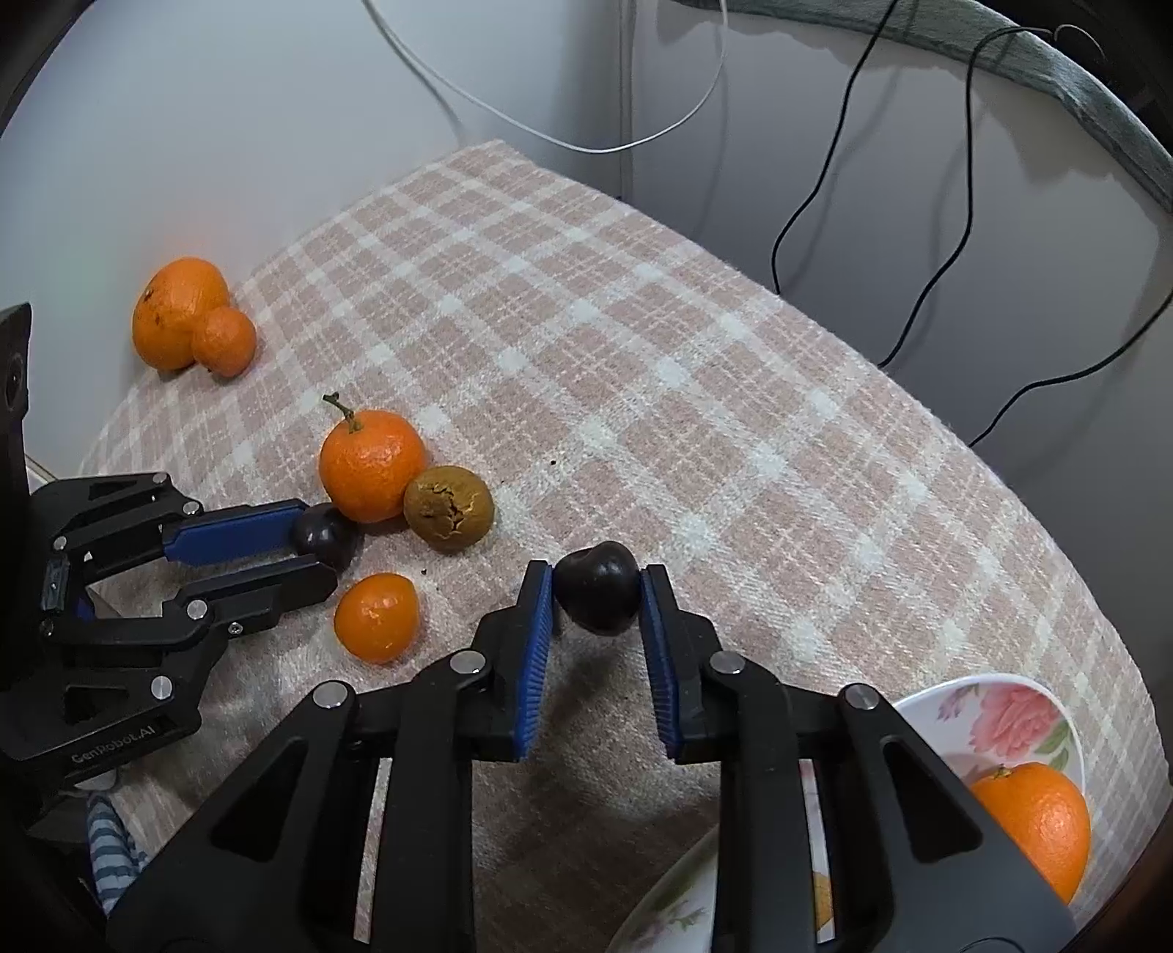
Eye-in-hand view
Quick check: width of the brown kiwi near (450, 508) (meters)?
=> Around 0.026 meters.
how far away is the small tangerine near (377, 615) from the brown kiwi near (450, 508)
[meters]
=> Around 0.038 meters.
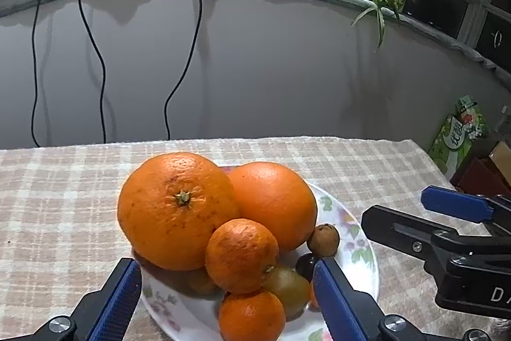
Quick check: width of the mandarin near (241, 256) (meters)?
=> Around 0.035 meters.
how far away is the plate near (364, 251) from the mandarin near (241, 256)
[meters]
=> Around 0.127 meters.
